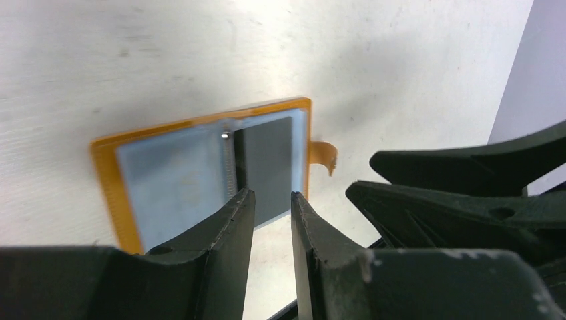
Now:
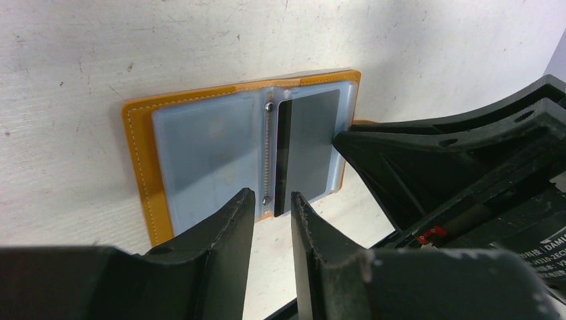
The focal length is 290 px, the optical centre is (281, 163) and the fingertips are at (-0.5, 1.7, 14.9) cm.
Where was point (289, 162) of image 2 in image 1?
[248, 181]
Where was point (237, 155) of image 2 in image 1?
[199, 177]
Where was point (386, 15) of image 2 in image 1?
[330, 49]
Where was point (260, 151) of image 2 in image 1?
[221, 173]
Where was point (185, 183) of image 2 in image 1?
[151, 205]
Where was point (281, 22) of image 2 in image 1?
[229, 64]
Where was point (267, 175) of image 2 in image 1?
[231, 193]
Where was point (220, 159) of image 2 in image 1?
[183, 183]
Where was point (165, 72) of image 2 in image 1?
[128, 113]
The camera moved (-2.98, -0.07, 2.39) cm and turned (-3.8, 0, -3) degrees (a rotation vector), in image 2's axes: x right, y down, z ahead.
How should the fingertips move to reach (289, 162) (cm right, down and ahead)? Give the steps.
Match in image 1: (248, 181)
Lens distortion: small
With the camera's turn undone = (248, 181) rotated by (3.8, 0, 3) degrees = (248, 160)
Disparity in x = 248 − 289 = -41 px
Pixels from centre = 248 − 281 = -33 px
Depth = (focal length × move right − pixels from centre × move ahead) ÷ disparity = (290 × (-2.98) − (-33) × 2.39) ÷ (-41) = (-864.2 − (-78.87)) ÷ (-41) = -785.33 ÷ (-41) = 19.2 cm
Right of the camera = (x − centre x) × depth ÷ focal length = (289 − 281) × 19.2 ÷ 290 = 0.5 cm
Down from the camera = (y − centre y) × depth ÷ focal length = (162 − 163) × 19.2 ÷ 290 = -0.1 cm
Offset = (right, down, depth) − fingertips = (0.5, -0.1, 19.2) − (-0.5, 1.7, 14.9) = (1.0, -1.8, 4.3) cm
Between the fingers? no
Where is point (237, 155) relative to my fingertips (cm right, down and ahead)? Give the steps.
Match in image 1: (199, 177)
Lens distortion: small
With the camera's turn undone = (199, 177) rotated by (3.8, 0, 3) degrees = (199, 153)
Disparity in x = 199 − 237 = -38 px
Pixels from centre = 199 − 281 = -82 px
Depth = (focal length × move right − pixels from centre × move ahead) ÷ disparity = (290 × (-2.98) − (-82) × 2.39) ÷ (-38) = (-864.2 − (-195.98)) ÷ (-38) = -668.22 ÷ (-38) = 17.6 cm
Right of the camera = (x − centre x) × depth ÷ focal length = (237 − 281) × 17.6 ÷ 290 = -2.7 cm
Down from the camera = (y − centre y) × depth ÷ focal length = (155 − 163) × 17.6 ÷ 290 = -0.5 cm
Offset = (right, down, depth) − fingertips = (-2.7, -0.5, 17.6) − (-0.5, 1.7, 14.9) = (-2.2, -2.2, 2.7) cm
Between the fingers? no
